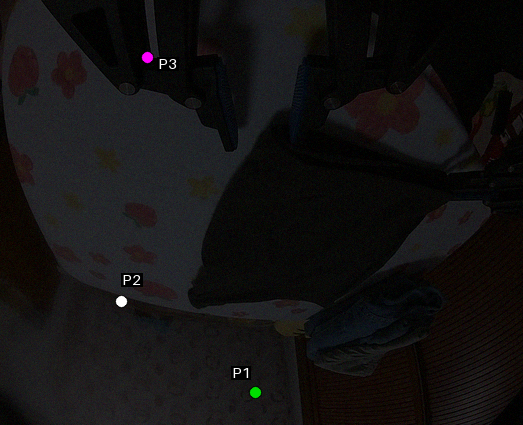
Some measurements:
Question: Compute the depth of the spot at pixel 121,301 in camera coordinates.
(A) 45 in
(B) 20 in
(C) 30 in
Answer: A

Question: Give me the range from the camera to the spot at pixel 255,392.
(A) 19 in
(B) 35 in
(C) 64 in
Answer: C

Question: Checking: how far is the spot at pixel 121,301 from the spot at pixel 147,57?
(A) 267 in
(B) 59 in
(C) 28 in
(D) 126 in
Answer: B

